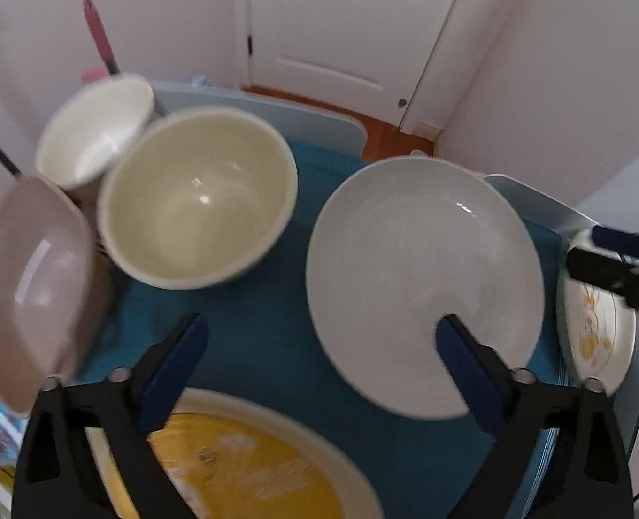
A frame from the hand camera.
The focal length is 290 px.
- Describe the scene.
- Several bowls and plates sit on a surface covered with a blue-teal cloth, with dark gripper fingers reaching in from the lower edge. One dish near the bottom has a yellow center. A white door and a patch of brown floor are visible behind.
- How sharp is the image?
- The image looks somewhat soft, with little fine detail.
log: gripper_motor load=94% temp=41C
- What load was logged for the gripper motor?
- 94%
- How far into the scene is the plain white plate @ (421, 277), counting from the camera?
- 0.204 metres.
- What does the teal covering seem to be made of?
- It seems to be made of fabric.
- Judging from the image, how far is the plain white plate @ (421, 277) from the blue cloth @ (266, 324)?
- 0.115 metres.
